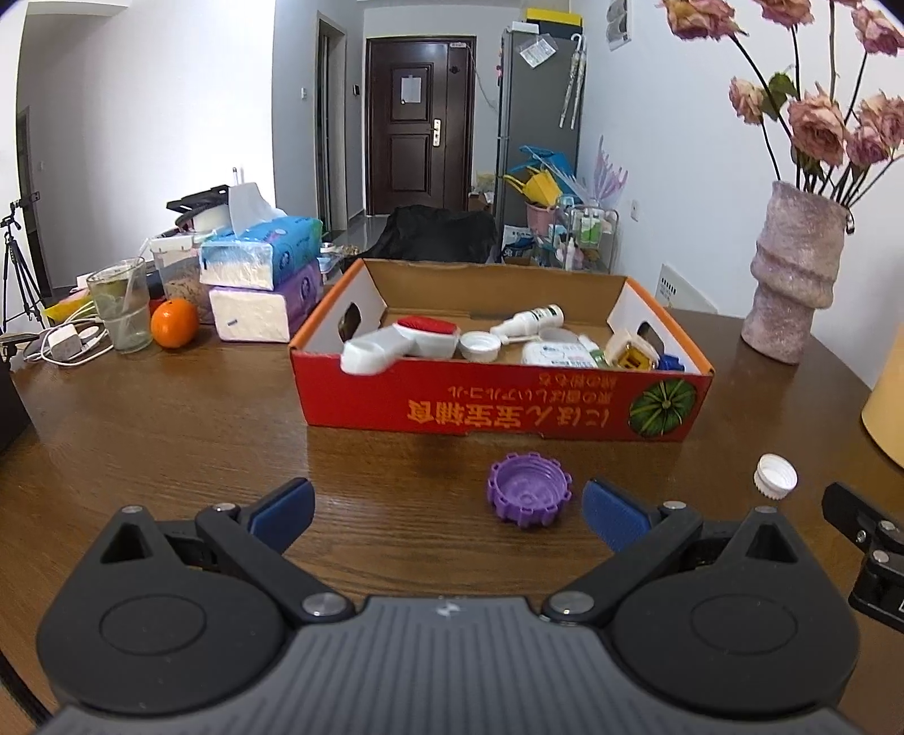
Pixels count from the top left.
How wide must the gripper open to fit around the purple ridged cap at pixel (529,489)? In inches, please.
2 in
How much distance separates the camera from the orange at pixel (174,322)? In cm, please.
41 cm
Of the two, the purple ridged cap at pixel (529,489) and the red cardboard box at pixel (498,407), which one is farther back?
The red cardboard box
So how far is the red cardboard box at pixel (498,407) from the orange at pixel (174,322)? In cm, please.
38 cm
